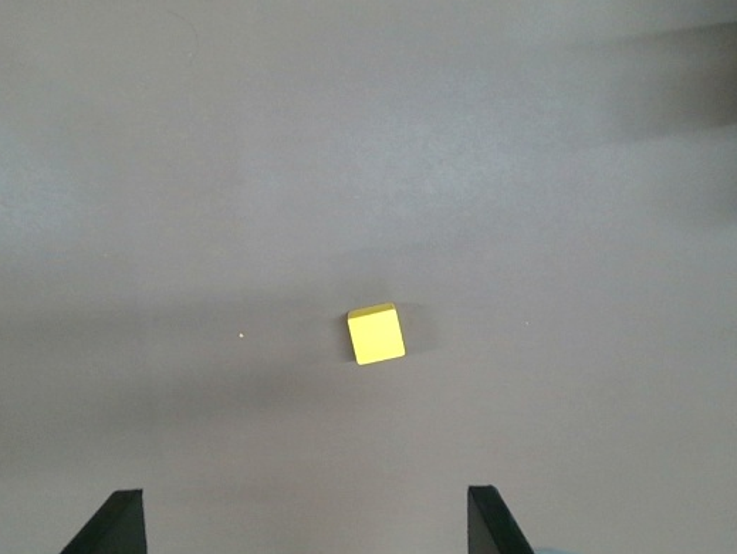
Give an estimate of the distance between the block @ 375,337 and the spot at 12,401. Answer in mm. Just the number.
428
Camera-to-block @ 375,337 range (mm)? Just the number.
557
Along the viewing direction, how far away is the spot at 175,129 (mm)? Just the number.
574
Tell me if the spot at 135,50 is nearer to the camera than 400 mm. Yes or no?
no
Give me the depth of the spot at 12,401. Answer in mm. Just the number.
605
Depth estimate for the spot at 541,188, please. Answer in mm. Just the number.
585
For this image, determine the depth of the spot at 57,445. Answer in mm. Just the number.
611
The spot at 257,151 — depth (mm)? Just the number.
578
